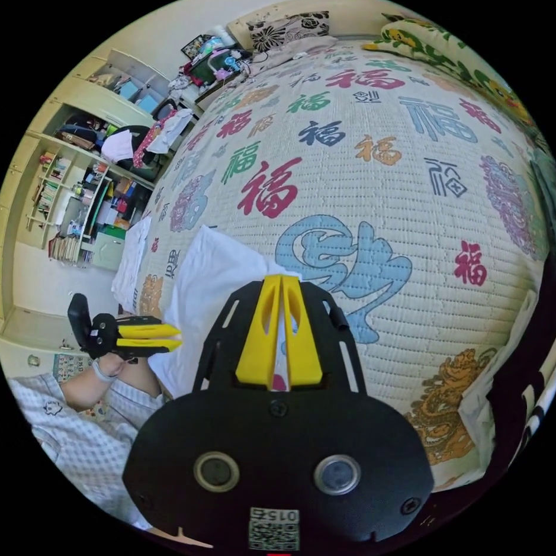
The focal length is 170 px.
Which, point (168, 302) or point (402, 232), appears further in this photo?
point (168, 302)

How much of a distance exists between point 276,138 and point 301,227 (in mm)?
232

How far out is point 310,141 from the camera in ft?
0.754

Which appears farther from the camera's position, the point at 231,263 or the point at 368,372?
the point at 231,263

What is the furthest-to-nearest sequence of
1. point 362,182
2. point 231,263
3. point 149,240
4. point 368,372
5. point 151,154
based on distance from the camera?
1. point 151,154
2. point 149,240
3. point 231,263
4. point 362,182
5. point 368,372

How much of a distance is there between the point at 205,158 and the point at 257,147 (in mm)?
231

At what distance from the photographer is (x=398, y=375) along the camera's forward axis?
0.131m

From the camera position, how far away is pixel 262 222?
0.807ft

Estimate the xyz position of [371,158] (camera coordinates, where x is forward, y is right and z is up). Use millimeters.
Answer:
(178, 133, 169)

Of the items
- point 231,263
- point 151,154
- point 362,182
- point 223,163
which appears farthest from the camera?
point 151,154

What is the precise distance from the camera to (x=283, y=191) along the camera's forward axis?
23.7 centimetres

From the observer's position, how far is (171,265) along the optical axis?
37.1 centimetres

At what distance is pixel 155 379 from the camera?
15.89 inches

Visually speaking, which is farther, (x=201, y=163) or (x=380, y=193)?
(x=201, y=163)

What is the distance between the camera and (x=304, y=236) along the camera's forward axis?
210 mm

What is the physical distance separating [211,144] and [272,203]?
1.437ft

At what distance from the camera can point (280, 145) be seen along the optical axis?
0.862ft

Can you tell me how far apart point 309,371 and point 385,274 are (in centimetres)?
14.8

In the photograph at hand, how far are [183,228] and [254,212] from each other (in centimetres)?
23.3

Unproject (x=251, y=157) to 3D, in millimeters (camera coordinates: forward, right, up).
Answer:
(295, -55, 255)

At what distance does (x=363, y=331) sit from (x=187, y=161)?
2.429ft

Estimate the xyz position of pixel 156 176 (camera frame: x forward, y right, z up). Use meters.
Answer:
(1.763, -1.781, 1.477)

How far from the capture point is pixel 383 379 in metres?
0.137
